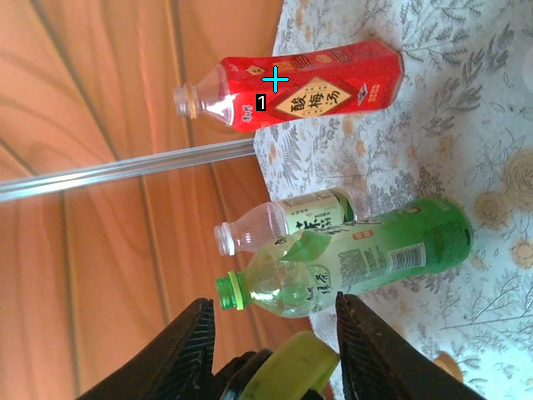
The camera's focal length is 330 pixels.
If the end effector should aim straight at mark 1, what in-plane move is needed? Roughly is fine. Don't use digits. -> right: zero centimetres, up: four centimetres
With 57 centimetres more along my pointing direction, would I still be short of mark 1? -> no
